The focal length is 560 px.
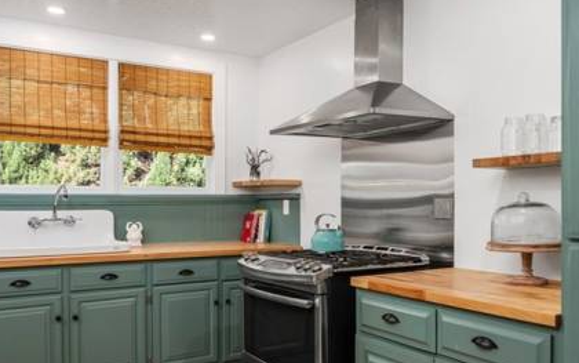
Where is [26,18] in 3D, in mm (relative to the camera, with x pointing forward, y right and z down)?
(3872, -1769, -1093)

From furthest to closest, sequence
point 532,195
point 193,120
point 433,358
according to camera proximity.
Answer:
point 193,120 → point 532,195 → point 433,358

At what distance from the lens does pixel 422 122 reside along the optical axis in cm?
299

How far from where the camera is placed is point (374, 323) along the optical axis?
2.47 metres

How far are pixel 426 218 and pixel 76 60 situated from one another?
2706mm

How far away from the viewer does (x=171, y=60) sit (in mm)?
4470

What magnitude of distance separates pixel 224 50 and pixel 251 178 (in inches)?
42.5

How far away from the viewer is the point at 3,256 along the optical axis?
3.38 m

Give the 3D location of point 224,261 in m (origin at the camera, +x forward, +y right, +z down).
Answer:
(3.88, -0.45, 0.56)

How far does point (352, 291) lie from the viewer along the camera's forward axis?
2.69m

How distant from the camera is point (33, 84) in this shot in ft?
12.8

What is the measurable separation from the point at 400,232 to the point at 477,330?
1.33 meters

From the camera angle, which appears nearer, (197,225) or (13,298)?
(13,298)

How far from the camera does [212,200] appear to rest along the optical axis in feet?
15.0

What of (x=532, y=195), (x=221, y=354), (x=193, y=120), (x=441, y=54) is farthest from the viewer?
(x=193, y=120)

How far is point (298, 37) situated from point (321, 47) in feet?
1.04

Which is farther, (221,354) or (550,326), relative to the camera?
(221,354)

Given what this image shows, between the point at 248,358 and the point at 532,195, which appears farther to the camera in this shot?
the point at 248,358

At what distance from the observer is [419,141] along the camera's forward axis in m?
3.18

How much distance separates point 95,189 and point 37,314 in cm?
110

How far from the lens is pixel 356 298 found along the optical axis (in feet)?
8.52

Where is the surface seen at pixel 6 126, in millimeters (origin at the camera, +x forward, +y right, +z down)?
(3799, -1886, -363)

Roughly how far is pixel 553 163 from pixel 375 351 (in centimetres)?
111
